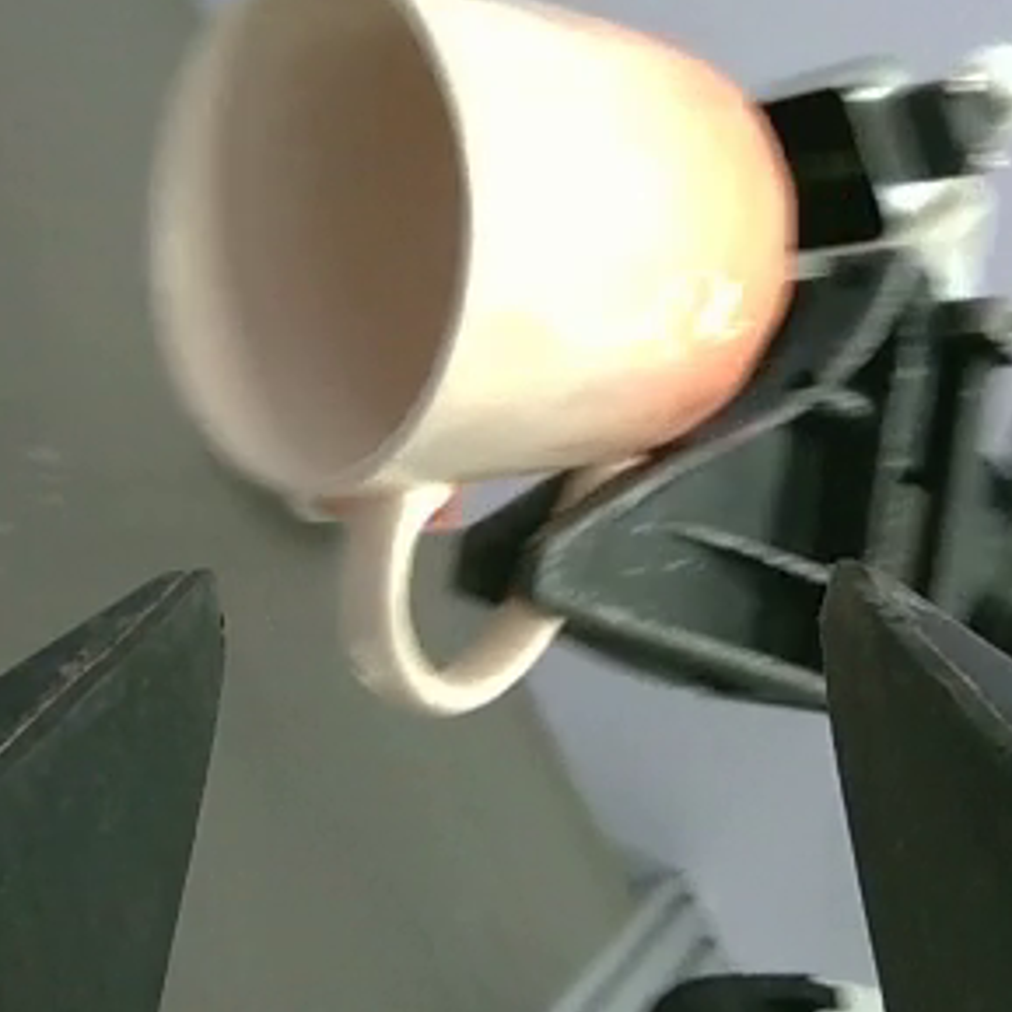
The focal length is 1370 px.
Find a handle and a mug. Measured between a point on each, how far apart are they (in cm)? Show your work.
Handle: at (386, 530), depth ≈ 22.2 cm
Mug: at (470, 232), depth ≈ 19.1 cm
Gap in the image plane ≈ 4.6 cm
Depth gap = 22.2 − 19.1 = 3.1 cm
Straight-line distance = √(gap in the image plane² + depth gap²) = √(4.6² + 3.1²) = 5.5 cm
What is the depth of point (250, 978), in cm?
50.0
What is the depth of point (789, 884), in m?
0.827
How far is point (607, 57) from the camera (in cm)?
22.6
